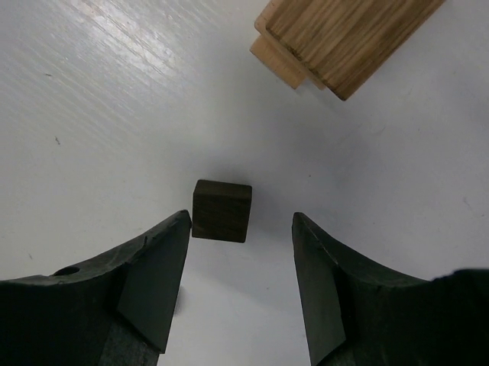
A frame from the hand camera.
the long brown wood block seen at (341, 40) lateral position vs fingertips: 2.8 cm to the right
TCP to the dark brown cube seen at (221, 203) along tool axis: 0.9 cm
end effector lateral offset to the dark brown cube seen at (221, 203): 1.0 cm to the left
